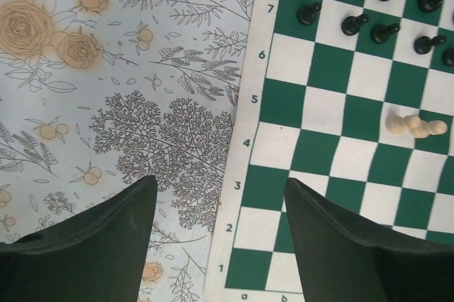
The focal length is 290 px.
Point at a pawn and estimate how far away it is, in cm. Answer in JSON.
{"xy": [423, 45], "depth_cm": 25.3}
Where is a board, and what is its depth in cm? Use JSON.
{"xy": [328, 82], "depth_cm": 24.6}
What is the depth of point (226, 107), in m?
0.237
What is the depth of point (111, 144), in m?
0.228
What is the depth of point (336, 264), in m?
0.085
